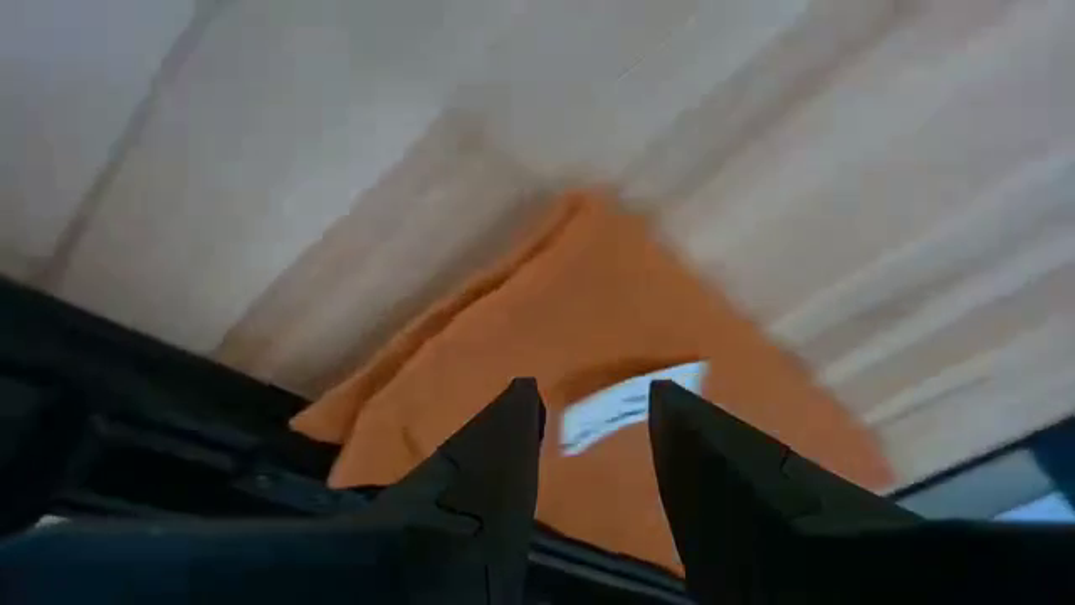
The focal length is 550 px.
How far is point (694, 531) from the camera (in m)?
0.081
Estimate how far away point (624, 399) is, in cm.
18.1
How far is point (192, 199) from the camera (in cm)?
12.3
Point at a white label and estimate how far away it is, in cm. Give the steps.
Pixel: (613, 409)
Edge pixels: (559, 437), (706, 363)
Apparent size = sqrt((706 - 559)**2 + (437 - 363)**2) = 165 px
Actual size ~ 5.6 cm
Depth = focal length * actual size / apparent size = 550 * 5.6 / 165 = 18.7 cm
